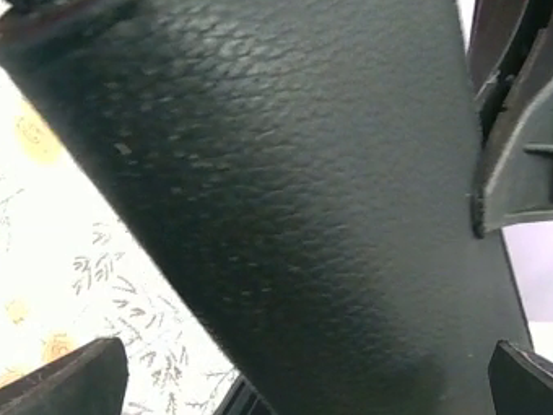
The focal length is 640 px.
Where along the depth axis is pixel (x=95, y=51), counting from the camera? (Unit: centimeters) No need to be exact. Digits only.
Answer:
9
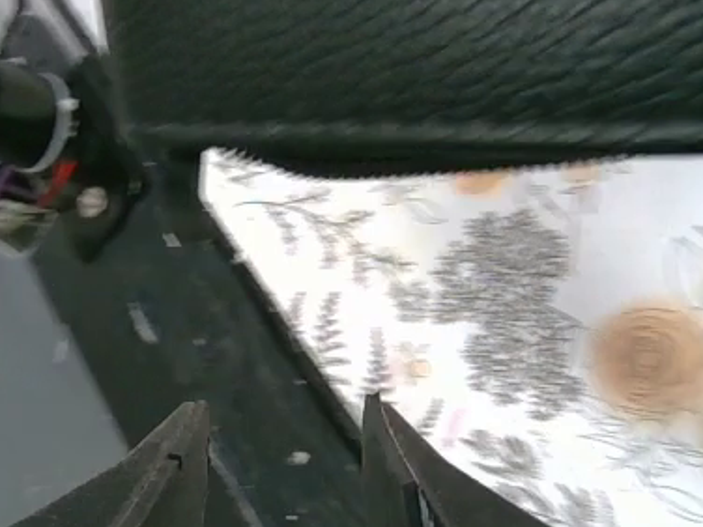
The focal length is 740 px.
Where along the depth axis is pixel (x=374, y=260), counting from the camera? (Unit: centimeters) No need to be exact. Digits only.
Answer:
33
